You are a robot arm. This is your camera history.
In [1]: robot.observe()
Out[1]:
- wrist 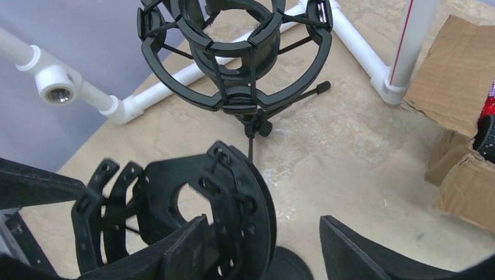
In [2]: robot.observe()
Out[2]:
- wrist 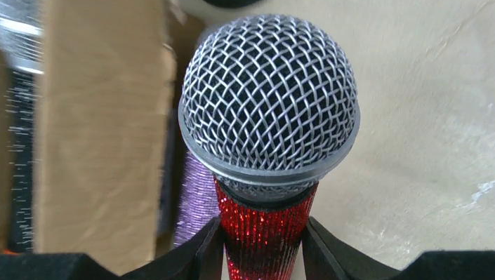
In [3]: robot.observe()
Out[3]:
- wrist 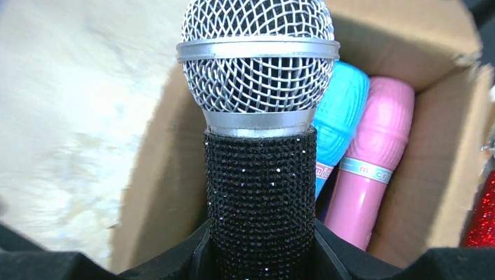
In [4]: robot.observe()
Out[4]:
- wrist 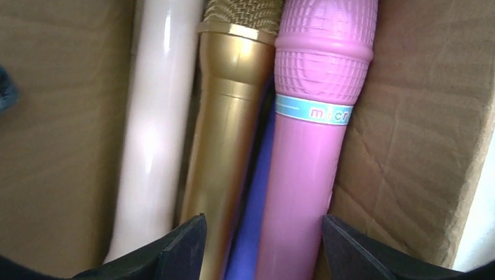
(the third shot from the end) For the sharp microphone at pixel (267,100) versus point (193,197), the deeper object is point (193,197).
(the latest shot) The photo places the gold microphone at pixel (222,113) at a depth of 6 inches.
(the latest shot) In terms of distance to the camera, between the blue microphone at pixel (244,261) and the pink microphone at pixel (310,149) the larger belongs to the blue microphone.
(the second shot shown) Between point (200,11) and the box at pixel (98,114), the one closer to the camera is the box at pixel (98,114).
